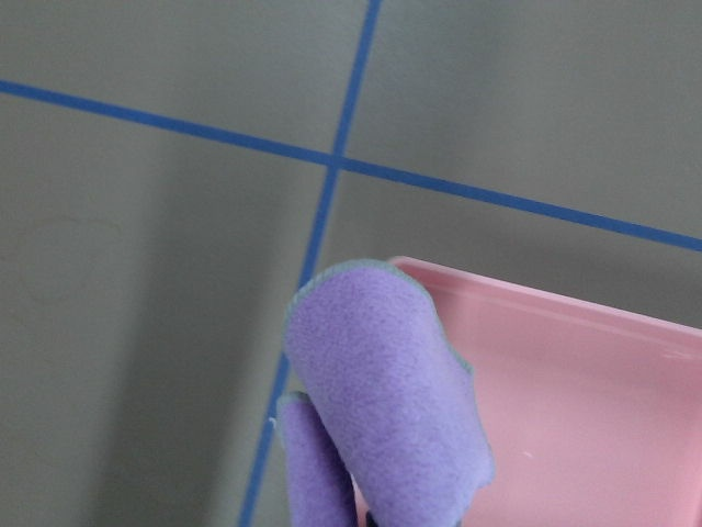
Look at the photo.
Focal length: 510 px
Distance of the point at [4, 264] from the lens? Report lengths in inches. Digits only.
16
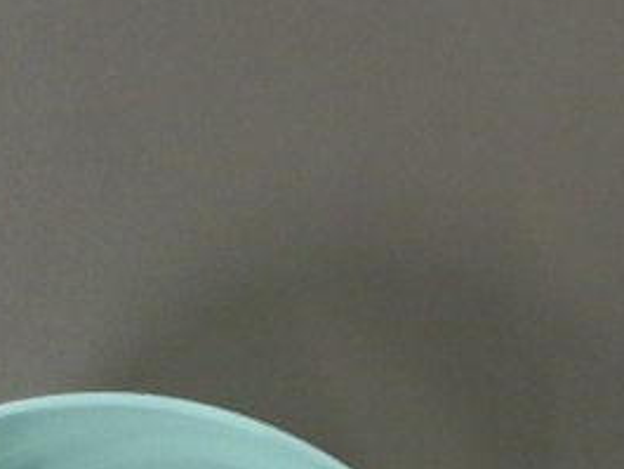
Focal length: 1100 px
Distance of the point at [340, 50] from the lens? Report lengths in inches. Digits only.
7
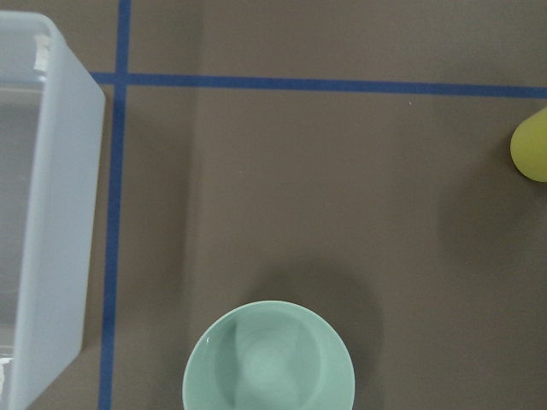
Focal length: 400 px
Distance of the point at [252, 303] from the lens? Report lengths in inches. Digits only.
11
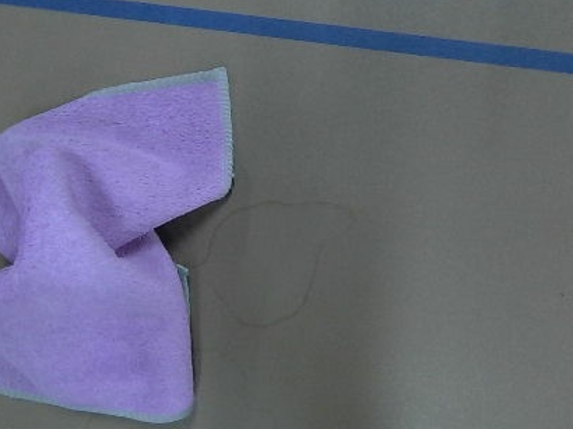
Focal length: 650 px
Distance of the point at [267, 376] from the lens? Report lengths in inches. Digits only.
14
